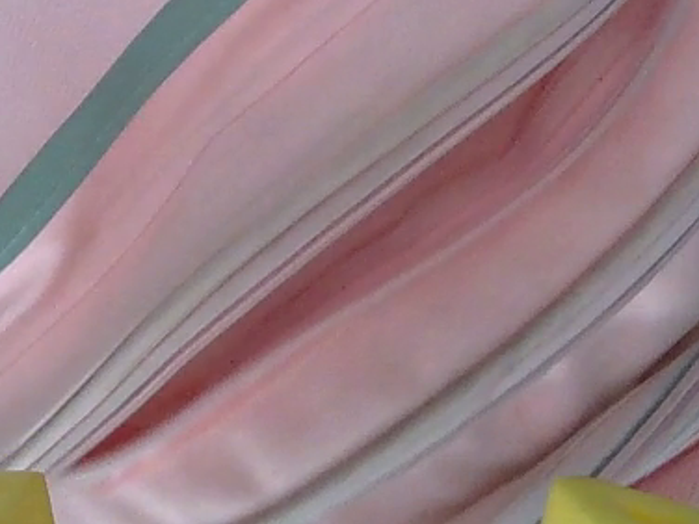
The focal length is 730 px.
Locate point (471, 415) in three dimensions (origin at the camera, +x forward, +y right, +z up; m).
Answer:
(0.168, 0.027, -0.034)

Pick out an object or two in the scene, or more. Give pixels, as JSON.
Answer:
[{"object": "bag", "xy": [311, 268]}]

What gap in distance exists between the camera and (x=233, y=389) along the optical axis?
0.168m

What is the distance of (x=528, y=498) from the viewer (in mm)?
171

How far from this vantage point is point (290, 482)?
0.170 m

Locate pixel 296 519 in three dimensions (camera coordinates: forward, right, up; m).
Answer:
(0.171, -0.013, -0.060)

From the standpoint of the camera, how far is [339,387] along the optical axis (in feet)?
0.550

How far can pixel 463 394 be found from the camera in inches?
6.54

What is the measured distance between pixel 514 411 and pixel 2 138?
0.144 meters

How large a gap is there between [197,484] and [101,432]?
0.085 ft

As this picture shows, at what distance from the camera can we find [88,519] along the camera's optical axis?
0.582 feet

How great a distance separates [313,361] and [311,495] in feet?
0.102

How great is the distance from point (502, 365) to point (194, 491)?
7.8 centimetres

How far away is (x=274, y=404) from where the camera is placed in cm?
16.8

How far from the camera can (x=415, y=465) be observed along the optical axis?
17.1cm
